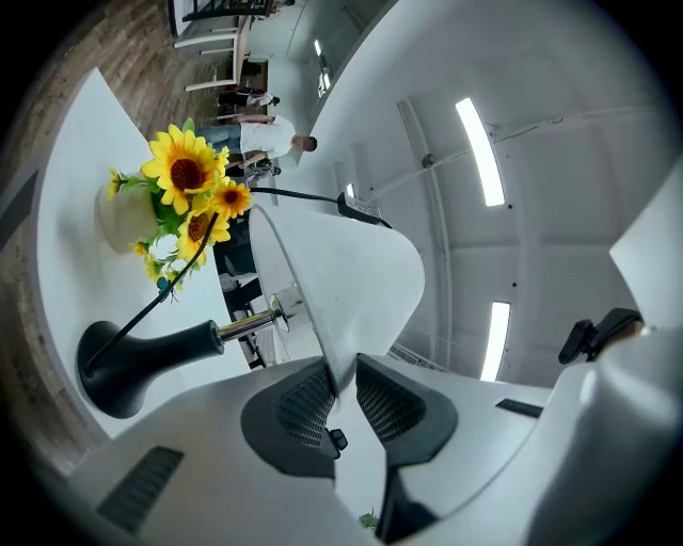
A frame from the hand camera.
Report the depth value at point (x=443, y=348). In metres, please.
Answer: 2.60 m.
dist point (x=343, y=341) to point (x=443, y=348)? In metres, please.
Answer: 3.41 m.
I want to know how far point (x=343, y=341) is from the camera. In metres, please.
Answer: 0.10 m.
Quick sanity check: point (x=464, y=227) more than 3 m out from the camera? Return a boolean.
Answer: False
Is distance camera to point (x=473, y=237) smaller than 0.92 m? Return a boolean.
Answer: False
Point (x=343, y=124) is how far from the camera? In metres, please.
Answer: 2.66 m.
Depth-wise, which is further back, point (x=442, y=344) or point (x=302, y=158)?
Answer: Point (x=302, y=158).
